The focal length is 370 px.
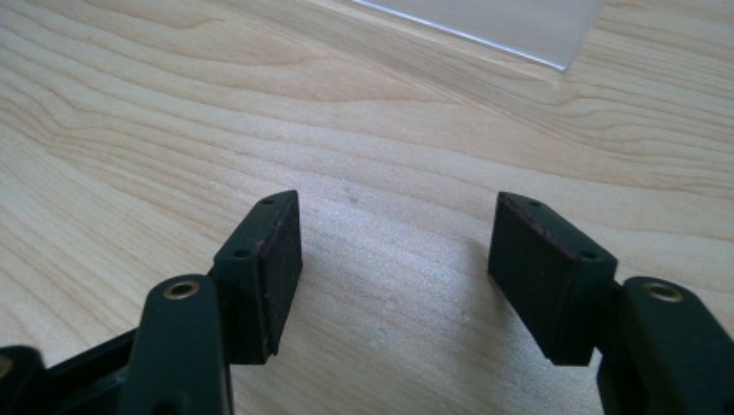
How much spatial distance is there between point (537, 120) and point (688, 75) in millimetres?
70

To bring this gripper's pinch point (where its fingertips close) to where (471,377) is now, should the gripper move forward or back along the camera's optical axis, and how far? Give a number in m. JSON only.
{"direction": "back", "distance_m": 0.018}

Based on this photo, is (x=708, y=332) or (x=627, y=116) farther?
(x=627, y=116)

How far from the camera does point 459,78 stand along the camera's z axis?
144 millimetres

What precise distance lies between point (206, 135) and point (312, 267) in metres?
0.062

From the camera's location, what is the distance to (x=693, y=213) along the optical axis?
116 millimetres

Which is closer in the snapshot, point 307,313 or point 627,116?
point 307,313

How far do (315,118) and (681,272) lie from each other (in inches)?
4.82

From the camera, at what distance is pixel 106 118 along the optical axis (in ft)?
0.433

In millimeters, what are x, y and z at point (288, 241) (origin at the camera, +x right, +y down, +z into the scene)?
(-16, 7, 81)

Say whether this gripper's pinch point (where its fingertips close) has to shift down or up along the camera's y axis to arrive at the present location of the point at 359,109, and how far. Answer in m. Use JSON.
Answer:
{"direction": "up", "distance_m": 0.039}

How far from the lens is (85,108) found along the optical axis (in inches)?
5.28

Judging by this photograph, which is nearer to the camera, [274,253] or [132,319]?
[274,253]

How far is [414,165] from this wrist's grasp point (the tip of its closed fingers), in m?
0.024

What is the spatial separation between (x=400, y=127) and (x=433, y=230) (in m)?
0.041

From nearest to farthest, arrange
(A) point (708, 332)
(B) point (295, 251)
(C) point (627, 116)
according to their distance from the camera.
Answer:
(A) point (708, 332), (B) point (295, 251), (C) point (627, 116)

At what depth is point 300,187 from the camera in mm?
119

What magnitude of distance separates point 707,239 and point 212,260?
0.483ft

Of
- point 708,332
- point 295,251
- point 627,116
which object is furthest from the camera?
point 627,116

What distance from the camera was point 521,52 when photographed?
0.152m

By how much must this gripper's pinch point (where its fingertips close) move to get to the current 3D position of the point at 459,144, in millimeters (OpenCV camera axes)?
(24, -25, 18)

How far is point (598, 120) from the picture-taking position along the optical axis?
13.5cm

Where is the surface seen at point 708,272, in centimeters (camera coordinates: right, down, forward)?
(10.0, 1.9, 10.7)

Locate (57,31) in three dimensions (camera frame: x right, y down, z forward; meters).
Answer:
(-0.127, -0.074, 0.155)

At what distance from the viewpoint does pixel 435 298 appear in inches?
4.01

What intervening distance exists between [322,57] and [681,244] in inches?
5.40

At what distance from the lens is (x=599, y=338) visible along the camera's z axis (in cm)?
6.8
